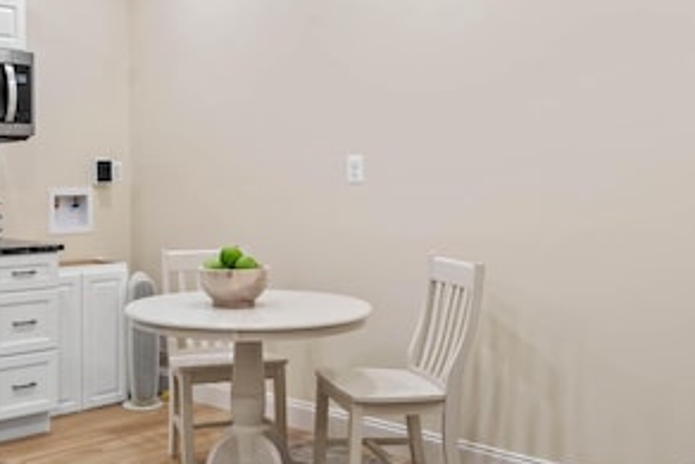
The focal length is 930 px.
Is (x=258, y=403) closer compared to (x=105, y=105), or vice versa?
(x=258, y=403)

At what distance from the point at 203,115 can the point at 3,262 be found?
1351 mm

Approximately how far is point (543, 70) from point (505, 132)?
0.93 feet

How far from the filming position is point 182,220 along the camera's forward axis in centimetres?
505

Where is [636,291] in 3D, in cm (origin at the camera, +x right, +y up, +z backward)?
(100, -20, -340)

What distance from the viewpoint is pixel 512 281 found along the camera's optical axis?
3727 mm

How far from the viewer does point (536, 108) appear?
3.61 m

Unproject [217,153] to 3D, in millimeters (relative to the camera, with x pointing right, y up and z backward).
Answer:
(-689, 417, -4841)

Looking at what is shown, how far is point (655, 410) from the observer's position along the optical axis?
11.1ft

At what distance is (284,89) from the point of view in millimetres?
4494

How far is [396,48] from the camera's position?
4033mm

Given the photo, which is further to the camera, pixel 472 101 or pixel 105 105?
pixel 105 105

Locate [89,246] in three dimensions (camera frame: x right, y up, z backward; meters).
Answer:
(-1.47, -0.08, -5.14)

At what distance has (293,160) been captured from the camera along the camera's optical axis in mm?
4495

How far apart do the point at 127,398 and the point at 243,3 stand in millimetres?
2196

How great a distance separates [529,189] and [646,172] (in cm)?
46

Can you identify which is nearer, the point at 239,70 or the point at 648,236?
the point at 648,236

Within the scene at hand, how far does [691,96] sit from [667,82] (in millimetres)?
94

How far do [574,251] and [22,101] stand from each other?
268cm

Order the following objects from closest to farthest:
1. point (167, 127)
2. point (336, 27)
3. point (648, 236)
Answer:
point (648, 236)
point (336, 27)
point (167, 127)

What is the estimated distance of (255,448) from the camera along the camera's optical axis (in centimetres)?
338

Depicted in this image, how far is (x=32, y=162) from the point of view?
4816 millimetres

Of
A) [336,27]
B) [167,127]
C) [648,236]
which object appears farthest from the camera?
[167,127]
